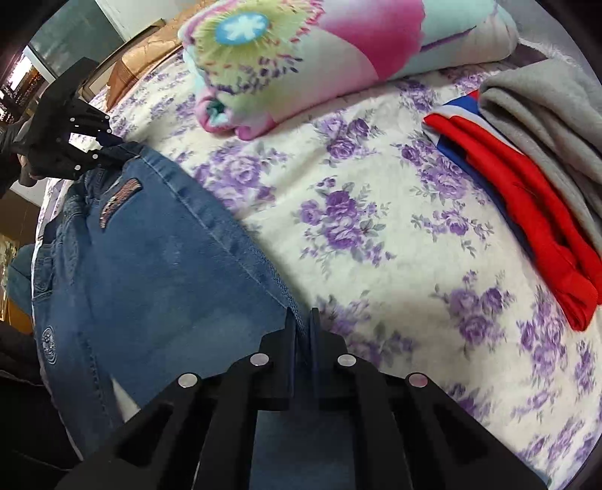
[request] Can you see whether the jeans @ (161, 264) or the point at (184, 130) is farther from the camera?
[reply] the point at (184, 130)
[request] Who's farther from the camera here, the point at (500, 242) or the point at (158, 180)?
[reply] It would be the point at (158, 180).
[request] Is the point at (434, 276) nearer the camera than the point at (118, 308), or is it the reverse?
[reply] The point at (434, 276) is in front.
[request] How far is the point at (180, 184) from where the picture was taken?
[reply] 176 millimeters, roughly.
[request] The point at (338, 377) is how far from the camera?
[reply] The point at (338, 377) sits about 72 millimeters away.
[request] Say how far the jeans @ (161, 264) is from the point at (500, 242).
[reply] Somewhere around 253 millimeters.
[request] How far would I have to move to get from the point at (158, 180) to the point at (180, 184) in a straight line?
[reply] 32 millimeters
